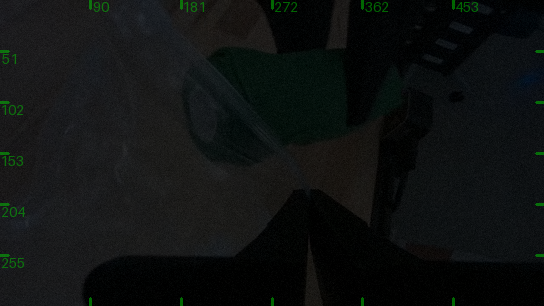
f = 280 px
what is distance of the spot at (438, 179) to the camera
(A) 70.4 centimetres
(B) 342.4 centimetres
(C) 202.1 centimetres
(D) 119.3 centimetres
(D)
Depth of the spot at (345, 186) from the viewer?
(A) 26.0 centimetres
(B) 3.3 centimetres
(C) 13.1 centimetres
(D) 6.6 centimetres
(A)
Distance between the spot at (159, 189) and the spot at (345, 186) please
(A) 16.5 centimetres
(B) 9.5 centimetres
(A)
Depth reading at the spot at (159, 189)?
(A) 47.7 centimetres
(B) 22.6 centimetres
(B)
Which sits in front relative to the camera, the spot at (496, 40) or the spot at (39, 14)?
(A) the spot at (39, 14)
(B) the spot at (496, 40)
(A)
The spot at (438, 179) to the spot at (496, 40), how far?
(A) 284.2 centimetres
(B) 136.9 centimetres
(B)
